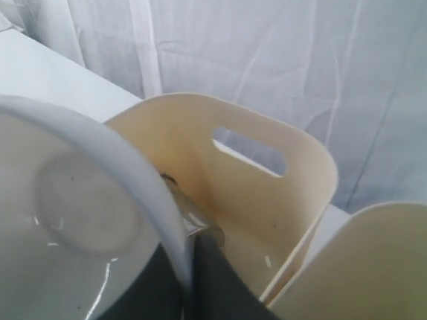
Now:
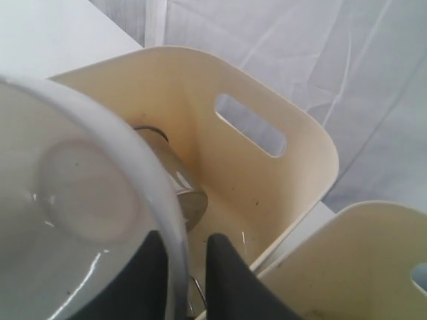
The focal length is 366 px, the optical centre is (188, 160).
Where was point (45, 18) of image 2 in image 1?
[49, 92]
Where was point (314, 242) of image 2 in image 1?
[328, 255]
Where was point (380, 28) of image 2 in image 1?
[357, 30]
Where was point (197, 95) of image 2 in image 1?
[194, 134]
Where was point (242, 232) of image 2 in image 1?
[265, 256]
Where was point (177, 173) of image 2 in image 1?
[189, 213]
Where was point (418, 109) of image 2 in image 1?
[416, 98]
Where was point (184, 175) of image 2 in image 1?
[197, 212]
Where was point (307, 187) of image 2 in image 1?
[316, 200]
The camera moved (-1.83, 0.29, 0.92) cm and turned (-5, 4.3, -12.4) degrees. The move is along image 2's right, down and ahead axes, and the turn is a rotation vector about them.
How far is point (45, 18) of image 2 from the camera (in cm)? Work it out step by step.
Match in image 1: (49, 92)
Lens distortion: small
With the camera's turn undone = (49, 92) rotated by (5, -4.3, 12.4) degrees = (36, 23)
Shift in x = 36 - 45 = -9 px, too small to triangulate
Depth ≈ 58.1 cm
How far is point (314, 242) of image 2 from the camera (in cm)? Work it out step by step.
Match in image 1: (328, 255)
Lens distortion: small
With the camera's turn undone = (328, 255) rotated by (5, -4.3, 12.4) degrees = (276, 244)
Shift in x = 276 - 314 = -38 px
Pixels from centre = 276 - 188 = 88 px
Depth = (focal length · move right - pixels from centre · move ahead) / shift = (366 · (-1.83) - 88 · 0.92) / (-38) = (-669.78 - 80.96) / (-38) = -750.74 / (-38) = 19.8 cm
